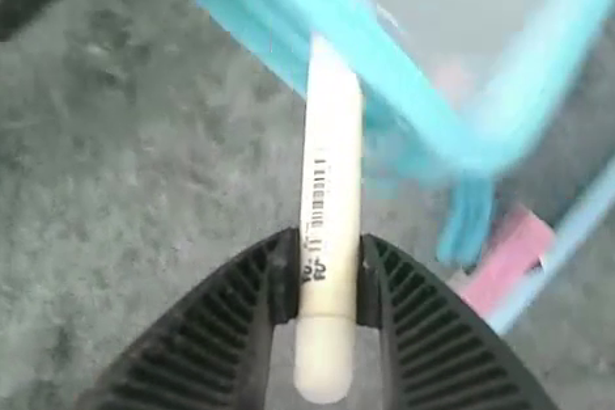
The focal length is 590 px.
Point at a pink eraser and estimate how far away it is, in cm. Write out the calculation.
Pixel: (522, 239)
Opposite edges: (487, 249), (521, 276)
Span in the image = sqrt((521 - 487)**2 + (276 - 249)**2) = 43 px
Actual span ~ 1.7 cm
Distance = focal length * actual span / span in the image = 590 * 1.7 / 43 = 23.3 cm
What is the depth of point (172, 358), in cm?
9.0
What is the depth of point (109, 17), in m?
0.221
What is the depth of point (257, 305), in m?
0.105
